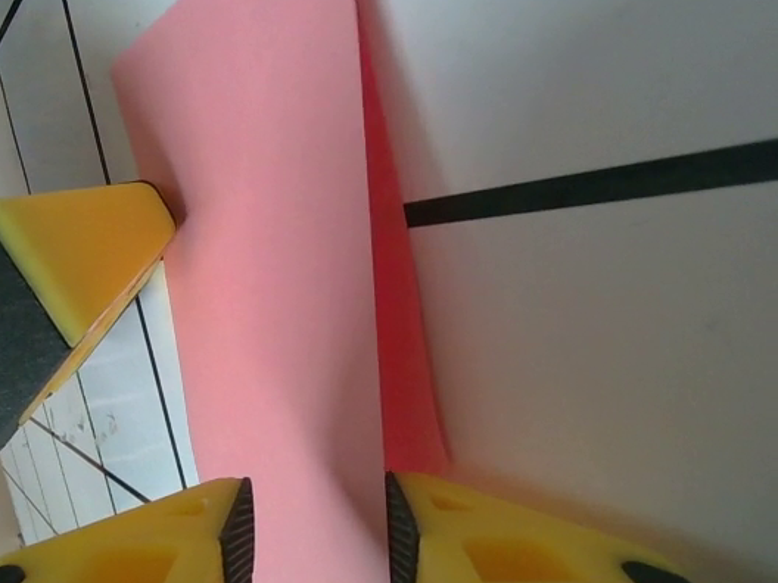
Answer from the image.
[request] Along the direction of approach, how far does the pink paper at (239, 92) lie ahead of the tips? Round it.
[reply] 6 centimetres
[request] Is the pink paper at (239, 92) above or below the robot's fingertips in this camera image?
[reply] Above
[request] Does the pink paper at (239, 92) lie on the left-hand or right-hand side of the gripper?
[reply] Left
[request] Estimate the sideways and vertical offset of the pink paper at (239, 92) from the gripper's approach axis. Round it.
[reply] 2 centimetres left, 6 centimetres up
